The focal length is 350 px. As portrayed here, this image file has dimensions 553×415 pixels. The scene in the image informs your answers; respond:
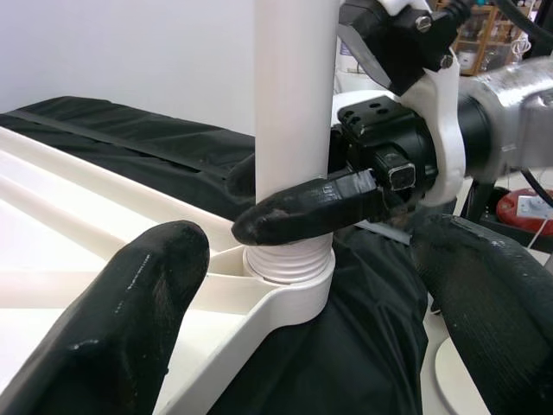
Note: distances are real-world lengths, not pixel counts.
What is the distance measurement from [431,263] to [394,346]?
0.411 ft

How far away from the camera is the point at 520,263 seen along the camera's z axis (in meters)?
0.068

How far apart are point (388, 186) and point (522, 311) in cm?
9.6

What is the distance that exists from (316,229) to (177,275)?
0.289ft

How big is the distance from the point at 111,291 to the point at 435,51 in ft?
0.456

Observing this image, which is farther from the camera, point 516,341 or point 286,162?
point 286,162

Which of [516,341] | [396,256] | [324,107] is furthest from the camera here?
[396,256]

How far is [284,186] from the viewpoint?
16.5 centimetres

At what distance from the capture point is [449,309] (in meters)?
0.084

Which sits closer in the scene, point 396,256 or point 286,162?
point 286,162

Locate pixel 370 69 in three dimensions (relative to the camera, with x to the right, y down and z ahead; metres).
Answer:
(0.041, -0.062, 0.159)

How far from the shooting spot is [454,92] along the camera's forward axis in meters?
0.153

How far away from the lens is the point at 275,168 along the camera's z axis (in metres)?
0.163

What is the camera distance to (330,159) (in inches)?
7.53

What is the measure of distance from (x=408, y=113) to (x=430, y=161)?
0.082 ft

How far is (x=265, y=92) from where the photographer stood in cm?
15.0

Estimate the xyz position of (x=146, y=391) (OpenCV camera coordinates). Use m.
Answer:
(-0.025, 0.034, 0.064)

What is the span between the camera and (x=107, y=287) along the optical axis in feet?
0.205

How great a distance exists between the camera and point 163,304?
0.233 feet

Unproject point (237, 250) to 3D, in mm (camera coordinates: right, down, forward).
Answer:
(-24, 25, 203)

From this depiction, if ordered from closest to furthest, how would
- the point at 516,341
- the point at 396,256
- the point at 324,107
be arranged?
the point at 516,341
the point at 324,107
the point at 396,256

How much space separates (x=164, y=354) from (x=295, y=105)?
0.110 meters

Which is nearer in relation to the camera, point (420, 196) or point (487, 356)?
point (487, 356)
